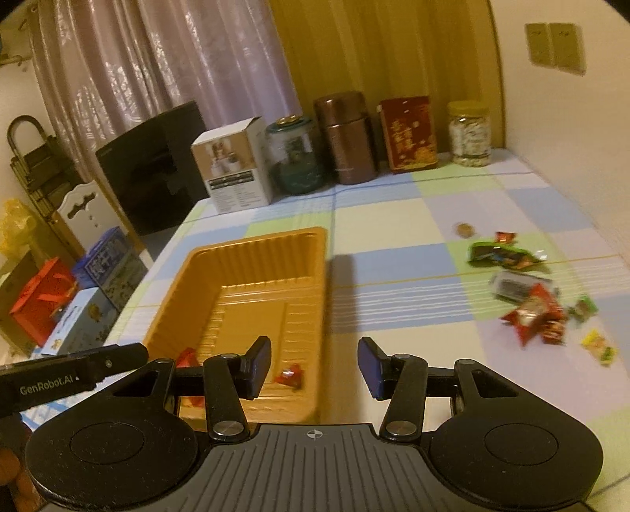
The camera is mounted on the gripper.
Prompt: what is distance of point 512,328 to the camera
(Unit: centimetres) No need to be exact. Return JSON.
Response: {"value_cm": 26}

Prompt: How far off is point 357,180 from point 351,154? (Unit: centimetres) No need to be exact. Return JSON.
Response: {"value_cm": 6}

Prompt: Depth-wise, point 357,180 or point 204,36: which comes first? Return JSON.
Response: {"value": "point 357,180"}

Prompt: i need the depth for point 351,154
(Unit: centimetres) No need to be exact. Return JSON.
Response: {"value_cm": 58}

